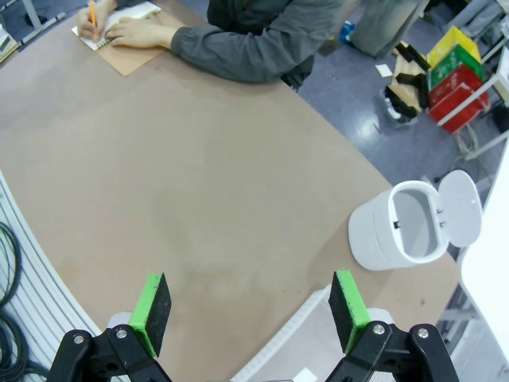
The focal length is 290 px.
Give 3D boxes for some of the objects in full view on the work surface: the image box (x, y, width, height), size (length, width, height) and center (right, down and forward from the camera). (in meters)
white trash bin: [348, 170, 134, 101], [0.137, 0.130, 0.224], [0.254, 0.053, 0.421] m

